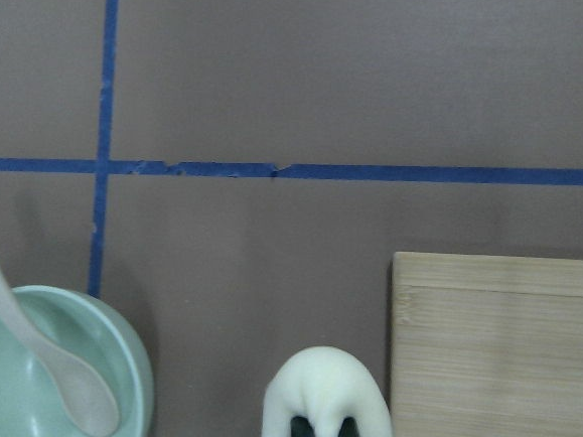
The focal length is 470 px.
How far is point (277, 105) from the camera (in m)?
0.317
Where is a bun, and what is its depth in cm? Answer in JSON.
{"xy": [325, 389], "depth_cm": 18.2}
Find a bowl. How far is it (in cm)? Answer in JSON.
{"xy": [134, 367], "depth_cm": 26.4}
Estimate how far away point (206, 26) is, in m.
0.331
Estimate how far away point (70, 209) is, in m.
0.340
